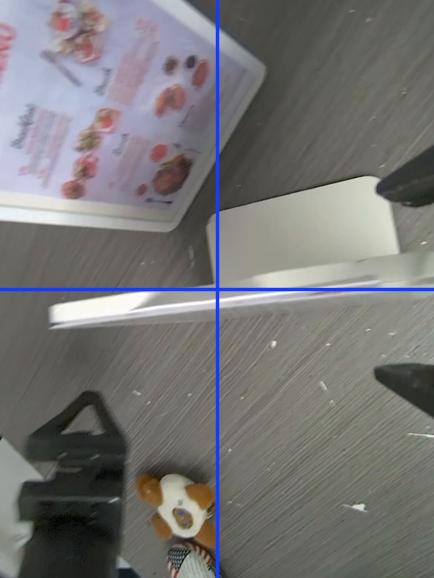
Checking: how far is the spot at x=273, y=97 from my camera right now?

Roughly 31.8 centimetres.

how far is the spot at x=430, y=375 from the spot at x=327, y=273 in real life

About 5.7 centimetres.

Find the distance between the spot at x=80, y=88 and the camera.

The camera is 21.4 centimetres from the spot at x=80, y=88.

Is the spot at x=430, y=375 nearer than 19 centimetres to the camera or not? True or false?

true

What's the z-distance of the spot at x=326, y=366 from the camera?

It's roughly 36.7 centimetres from the lens.

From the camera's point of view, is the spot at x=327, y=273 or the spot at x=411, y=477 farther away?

The spot at x=411, y=477 is further away.

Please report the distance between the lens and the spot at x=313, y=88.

About 30.6 centimetres from the camera.

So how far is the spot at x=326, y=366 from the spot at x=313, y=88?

Roughly 24.4 centimetres.

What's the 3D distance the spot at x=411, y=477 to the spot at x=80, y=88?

40.8 centimetres

